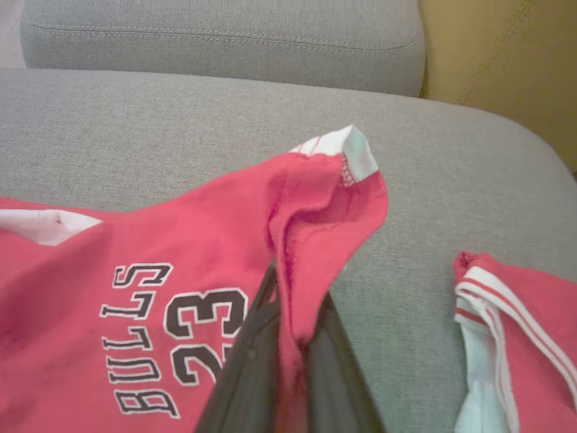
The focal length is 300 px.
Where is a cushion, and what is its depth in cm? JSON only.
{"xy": [345, 47], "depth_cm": 37.1}
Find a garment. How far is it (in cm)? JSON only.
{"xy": [54, 364], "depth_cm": 12.9}
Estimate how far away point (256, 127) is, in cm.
23.9
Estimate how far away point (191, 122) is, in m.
0.24
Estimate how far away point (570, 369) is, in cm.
14.9
